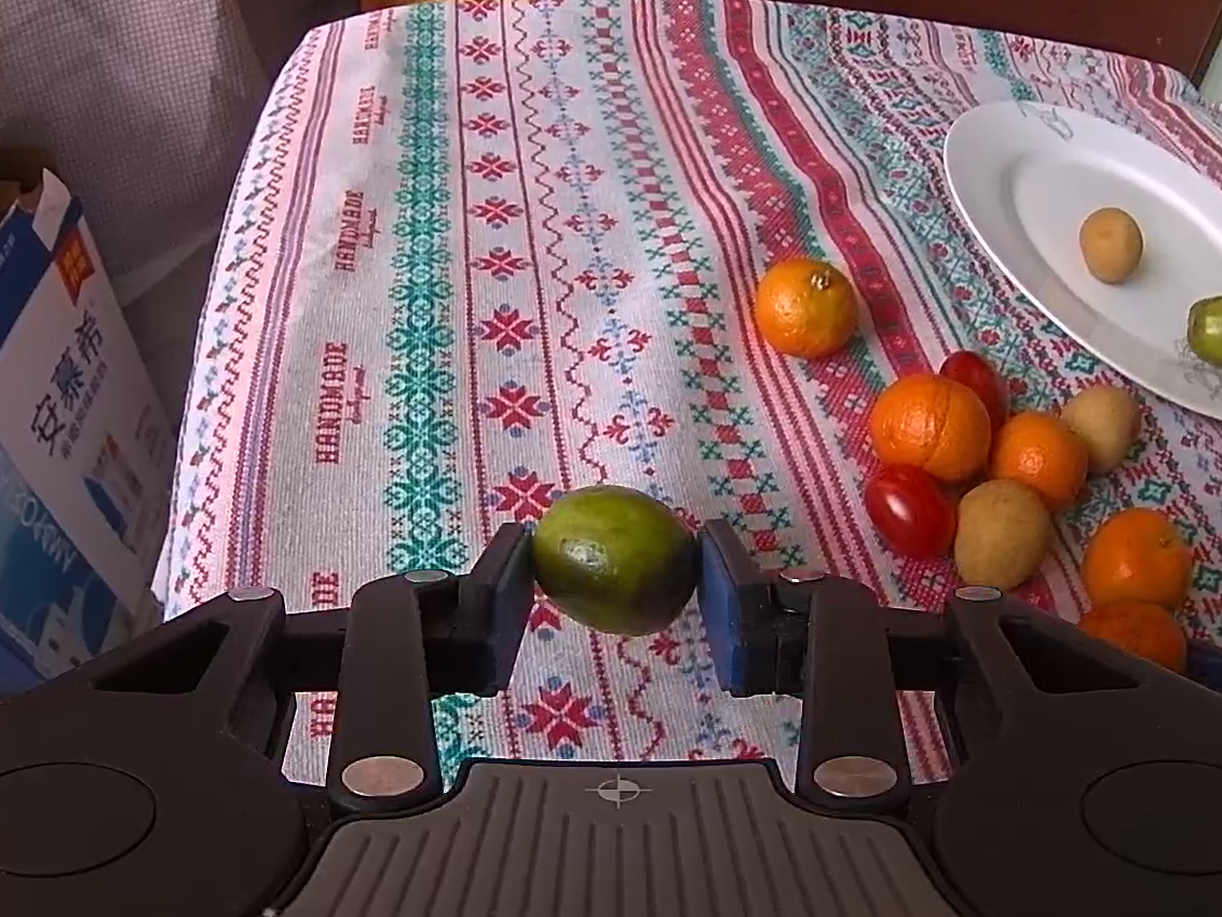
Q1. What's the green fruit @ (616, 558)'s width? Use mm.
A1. about 30mm

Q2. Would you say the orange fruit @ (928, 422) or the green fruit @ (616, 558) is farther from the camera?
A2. the orange fruit

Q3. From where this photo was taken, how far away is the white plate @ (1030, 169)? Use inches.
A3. about 12.9in

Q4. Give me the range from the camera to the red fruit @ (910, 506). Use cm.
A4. about 19.1cm

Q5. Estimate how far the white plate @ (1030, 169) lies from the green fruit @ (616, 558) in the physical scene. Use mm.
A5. about 293mm

